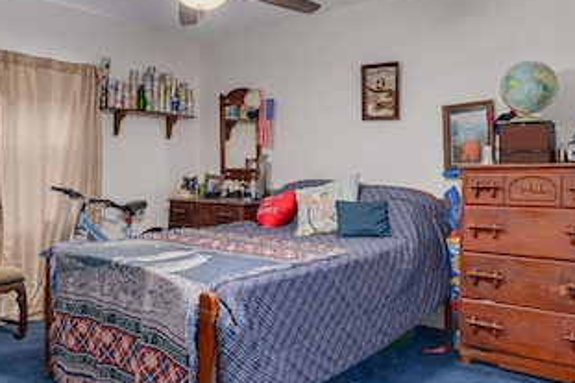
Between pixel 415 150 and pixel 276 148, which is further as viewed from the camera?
pixel 276 148

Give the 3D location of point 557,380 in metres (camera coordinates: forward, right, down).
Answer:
(2.64, 1.46, 1.01)

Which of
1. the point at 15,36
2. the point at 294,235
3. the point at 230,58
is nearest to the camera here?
the point at 294,235

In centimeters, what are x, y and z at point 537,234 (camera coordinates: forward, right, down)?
(268, 138, 23)

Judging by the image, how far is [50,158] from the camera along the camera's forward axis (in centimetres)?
432

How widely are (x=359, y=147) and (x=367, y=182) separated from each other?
0.30 metres

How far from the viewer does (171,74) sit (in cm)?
506

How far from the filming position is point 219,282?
2.00 m

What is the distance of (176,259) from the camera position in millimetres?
2443

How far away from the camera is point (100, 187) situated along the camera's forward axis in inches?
181

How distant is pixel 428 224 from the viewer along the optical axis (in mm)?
3327

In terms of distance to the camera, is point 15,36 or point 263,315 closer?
point 263,315

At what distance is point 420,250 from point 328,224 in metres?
0.68

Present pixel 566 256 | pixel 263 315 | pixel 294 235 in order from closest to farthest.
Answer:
pixel 263 315 → pixel 566 256 → pixel 294 235

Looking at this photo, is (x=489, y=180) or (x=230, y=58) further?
(x=230, y=58)

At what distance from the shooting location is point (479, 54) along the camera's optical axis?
3.43 meters

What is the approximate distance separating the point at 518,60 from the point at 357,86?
1306 mm

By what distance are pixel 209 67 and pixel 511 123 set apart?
3357mm

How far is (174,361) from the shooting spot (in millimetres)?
2007

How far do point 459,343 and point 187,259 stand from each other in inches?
68.4

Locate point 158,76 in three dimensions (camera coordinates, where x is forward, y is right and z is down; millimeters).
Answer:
(4949, -1215, -1103)

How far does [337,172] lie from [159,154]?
1.90 metres

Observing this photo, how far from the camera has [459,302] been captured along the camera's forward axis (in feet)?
9.88
